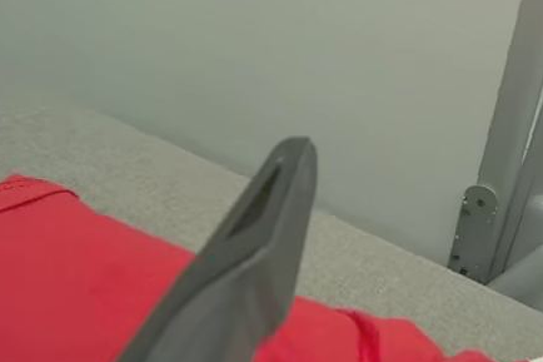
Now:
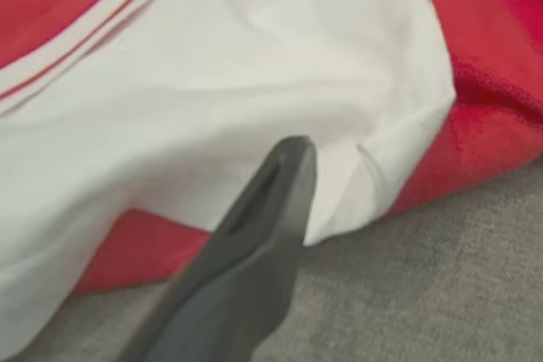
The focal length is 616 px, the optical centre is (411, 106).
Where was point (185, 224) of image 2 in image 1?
out of view
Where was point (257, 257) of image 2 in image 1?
on the gripper
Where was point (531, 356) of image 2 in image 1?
out of view
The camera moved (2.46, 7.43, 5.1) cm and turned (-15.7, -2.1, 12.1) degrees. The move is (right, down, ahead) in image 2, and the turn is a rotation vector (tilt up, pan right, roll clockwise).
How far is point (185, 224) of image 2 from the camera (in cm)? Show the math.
In image 1: out of view, so can't triangulate
Estimated depth ≈ 13.4 cm
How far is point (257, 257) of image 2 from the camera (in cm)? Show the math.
In image 1: it moves with the camera, so can't triangulate
Estimated depth ≈ 8.0 cm
